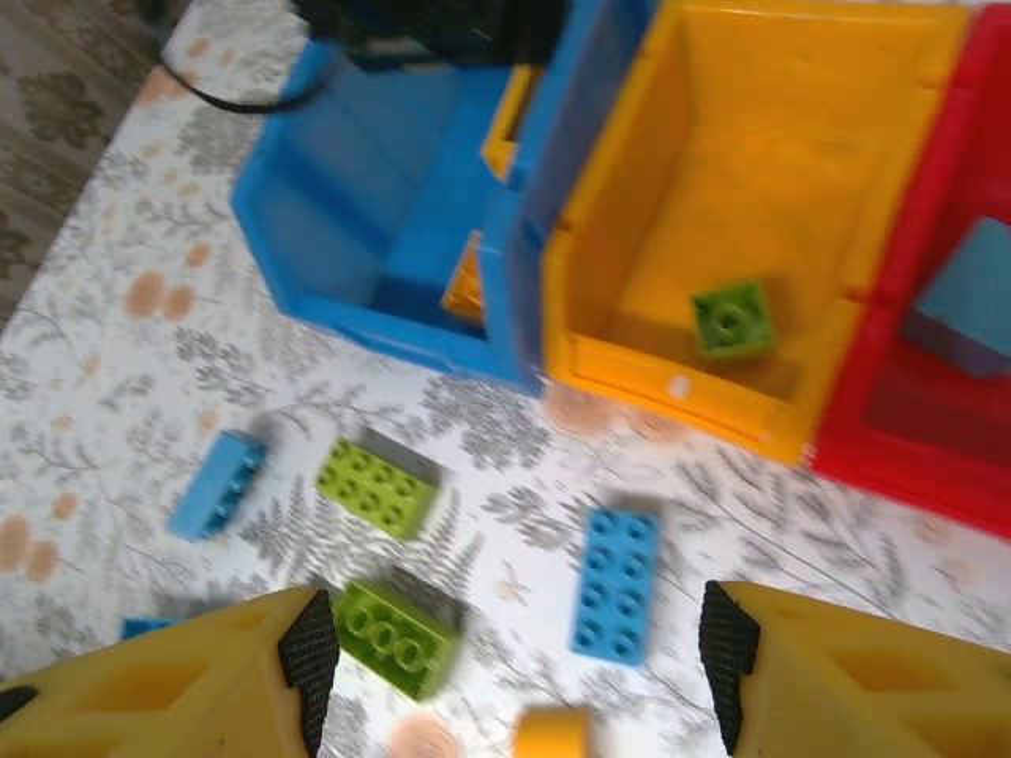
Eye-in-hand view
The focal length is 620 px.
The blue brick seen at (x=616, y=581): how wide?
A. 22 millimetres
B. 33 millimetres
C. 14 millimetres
B
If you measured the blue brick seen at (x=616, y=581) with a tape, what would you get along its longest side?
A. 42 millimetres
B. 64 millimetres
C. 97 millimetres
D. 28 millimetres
B
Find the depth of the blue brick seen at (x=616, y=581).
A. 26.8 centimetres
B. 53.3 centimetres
A
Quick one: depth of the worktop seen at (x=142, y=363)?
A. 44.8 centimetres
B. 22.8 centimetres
A
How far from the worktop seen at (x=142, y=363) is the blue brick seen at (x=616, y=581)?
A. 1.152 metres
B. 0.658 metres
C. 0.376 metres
C
